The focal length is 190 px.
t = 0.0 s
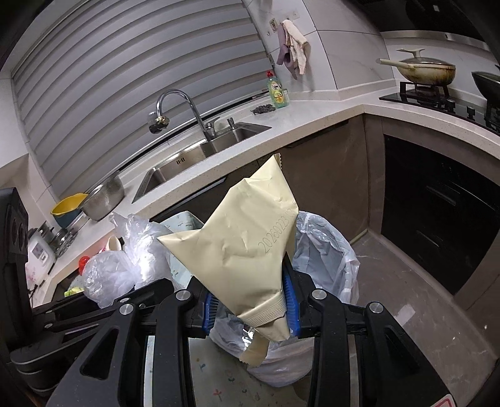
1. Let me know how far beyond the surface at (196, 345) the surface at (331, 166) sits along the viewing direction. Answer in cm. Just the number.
48.9
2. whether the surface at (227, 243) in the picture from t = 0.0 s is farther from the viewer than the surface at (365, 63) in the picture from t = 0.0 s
No
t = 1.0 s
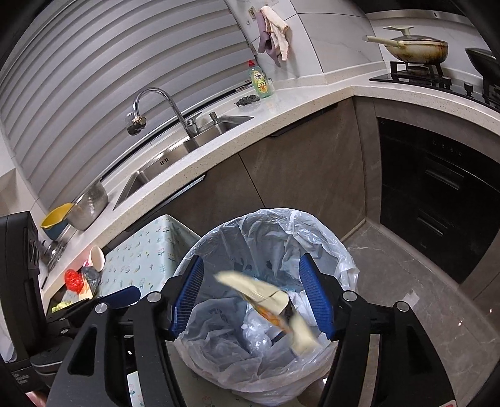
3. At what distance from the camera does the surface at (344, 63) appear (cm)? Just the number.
62.2
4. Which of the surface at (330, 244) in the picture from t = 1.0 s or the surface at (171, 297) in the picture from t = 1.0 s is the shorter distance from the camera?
surface at (171, 297) in the picture from t = 1.0 s
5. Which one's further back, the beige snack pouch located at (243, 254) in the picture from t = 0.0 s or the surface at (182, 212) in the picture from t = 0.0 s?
surface at (182, 212) in the picture from t = 0.0 s
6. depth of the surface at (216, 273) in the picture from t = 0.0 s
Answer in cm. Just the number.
8.6
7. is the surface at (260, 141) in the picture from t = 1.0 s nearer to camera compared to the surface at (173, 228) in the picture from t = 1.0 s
No
